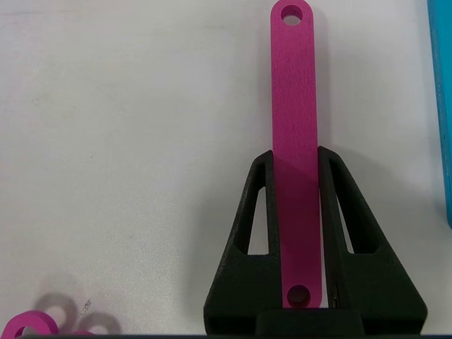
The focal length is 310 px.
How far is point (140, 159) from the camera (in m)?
0.131
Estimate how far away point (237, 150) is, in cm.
13.0
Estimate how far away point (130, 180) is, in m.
0.130
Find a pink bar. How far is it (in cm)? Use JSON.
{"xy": [293, 48], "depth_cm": 12.3}
